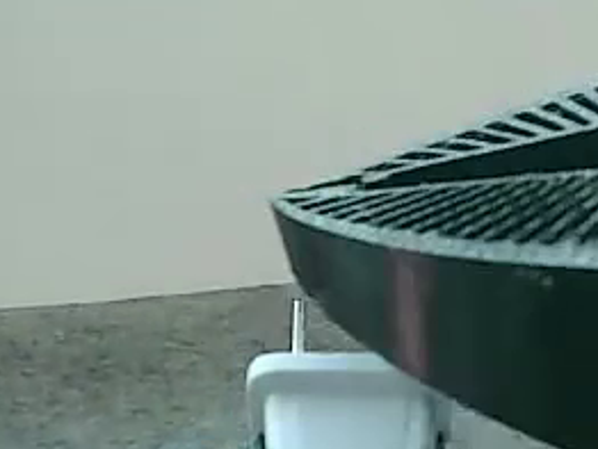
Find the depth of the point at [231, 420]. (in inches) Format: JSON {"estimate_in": 16.1}
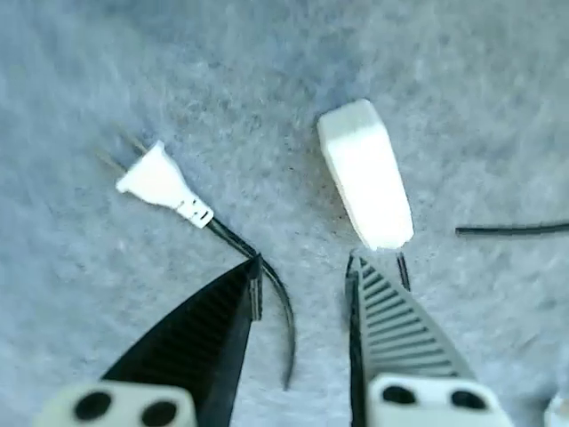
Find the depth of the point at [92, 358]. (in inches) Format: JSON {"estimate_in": 9.2}
